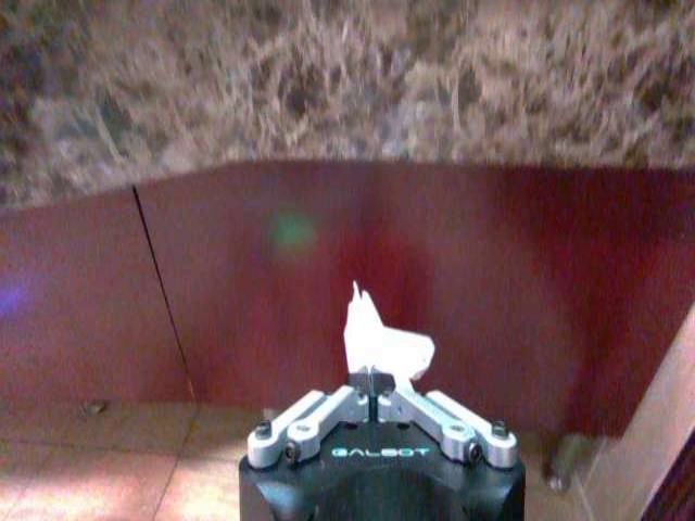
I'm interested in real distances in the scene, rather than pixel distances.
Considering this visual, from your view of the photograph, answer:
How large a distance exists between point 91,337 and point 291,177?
0.429 metres

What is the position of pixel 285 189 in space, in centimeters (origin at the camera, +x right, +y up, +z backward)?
(-8.2, 7.6, -45.1)

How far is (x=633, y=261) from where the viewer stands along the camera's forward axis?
1.472ft

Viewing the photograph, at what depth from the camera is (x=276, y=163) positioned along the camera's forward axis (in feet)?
1.433

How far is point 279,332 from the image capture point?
0.554 metres

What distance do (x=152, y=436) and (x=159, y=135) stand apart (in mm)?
730

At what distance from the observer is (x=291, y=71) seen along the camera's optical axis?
13.63 inches

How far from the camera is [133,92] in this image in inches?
12.96

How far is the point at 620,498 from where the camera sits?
1.961 ft

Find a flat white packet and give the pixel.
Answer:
[382, 345]

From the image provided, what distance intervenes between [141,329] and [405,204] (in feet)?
1.486

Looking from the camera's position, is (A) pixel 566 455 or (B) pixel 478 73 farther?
(A) pixel 566 455

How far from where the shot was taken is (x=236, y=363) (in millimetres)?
594

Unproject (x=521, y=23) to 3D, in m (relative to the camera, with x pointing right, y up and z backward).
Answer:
(0.155, 0.166, -0.314)

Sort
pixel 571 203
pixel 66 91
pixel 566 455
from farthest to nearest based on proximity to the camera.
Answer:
1. pixel 566 455
2. pixel 571 203
3. pixel 66 91

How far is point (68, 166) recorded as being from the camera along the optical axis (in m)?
0.341

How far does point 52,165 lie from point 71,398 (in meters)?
0.486

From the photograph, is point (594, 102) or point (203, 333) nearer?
point (594, 102)
